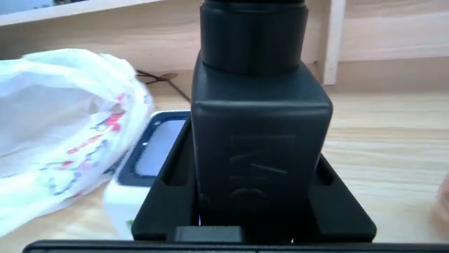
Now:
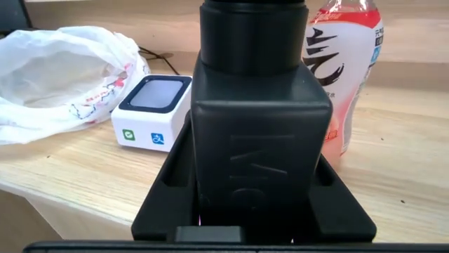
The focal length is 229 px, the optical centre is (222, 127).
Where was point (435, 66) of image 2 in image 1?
out of view
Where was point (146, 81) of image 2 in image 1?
[157, 124]
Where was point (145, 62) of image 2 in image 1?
[146, 90]
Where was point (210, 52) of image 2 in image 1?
on the gripper
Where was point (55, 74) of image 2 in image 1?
[24, 117]
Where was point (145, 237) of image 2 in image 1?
on the gripper
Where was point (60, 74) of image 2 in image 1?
[32, 116]
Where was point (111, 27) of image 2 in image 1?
[95, 48]
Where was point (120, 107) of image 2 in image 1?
[119, 179]
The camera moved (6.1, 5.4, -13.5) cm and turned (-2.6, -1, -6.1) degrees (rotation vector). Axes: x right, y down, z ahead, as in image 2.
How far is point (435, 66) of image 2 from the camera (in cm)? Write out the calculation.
Match in image 1: out of view, so can't triangulate
Depth ≈ 45.6 cm
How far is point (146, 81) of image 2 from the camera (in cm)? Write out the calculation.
Match in image 1: (157, 124)
Lens distortion: small
With the camera's turn undone = (157, 124) rotated by (2.6, 1, 6.1) degrees = (162, 107)
Disparity in y = 107 - 81 = 26 px
Pixels from centre = 107 - 127 = -20 px
Depth = (focal length × move down - pixels from centre × move ahead) / disparity = (229 × 5.4 - (-20) × (-13.5)) / 26 = (1236.6 - 270) / 26 = 966.6 / 26 = 37.2 cm
